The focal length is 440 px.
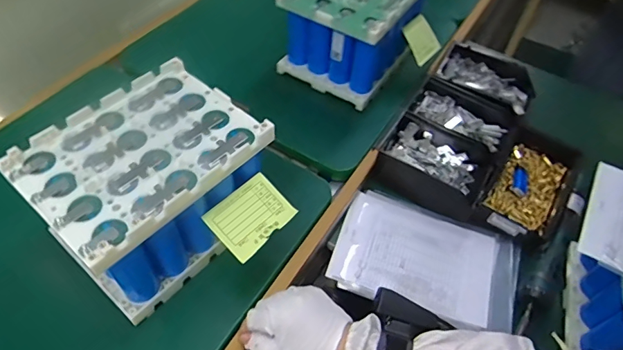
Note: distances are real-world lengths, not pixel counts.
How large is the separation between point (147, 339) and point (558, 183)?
0.616m

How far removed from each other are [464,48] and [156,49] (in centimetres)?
75.3

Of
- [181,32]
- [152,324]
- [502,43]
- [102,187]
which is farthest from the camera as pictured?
[502,43]

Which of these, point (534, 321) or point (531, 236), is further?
point (531, 236)

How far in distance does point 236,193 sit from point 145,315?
17.7 centimetres

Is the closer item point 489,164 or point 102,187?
point 102,187

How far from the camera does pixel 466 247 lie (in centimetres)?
64.1

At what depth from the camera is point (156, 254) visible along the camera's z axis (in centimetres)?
49.4

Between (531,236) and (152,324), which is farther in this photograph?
(531,236)

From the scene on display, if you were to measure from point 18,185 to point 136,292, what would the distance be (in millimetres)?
164

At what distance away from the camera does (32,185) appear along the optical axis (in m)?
0.447

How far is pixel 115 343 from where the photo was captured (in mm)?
505

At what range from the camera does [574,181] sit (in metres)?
0.678

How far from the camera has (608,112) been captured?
2.759 ft

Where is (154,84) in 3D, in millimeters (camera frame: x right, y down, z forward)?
(-195, -112, 545)

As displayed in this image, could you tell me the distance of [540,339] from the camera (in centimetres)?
54.1

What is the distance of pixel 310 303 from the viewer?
48.2 cm

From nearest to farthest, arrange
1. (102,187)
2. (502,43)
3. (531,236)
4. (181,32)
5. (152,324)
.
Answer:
(102,187) < (152,324) < (531,236) < (181,32) < (502,43)

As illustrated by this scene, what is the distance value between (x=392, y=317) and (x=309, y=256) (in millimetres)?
179

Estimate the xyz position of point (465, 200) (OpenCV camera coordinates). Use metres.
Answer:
(0.220, 0.037, 0.627)

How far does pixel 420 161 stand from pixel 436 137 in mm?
48

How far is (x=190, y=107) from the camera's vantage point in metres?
0.527

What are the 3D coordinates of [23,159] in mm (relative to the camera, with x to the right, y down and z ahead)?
(-305, -17, 465)
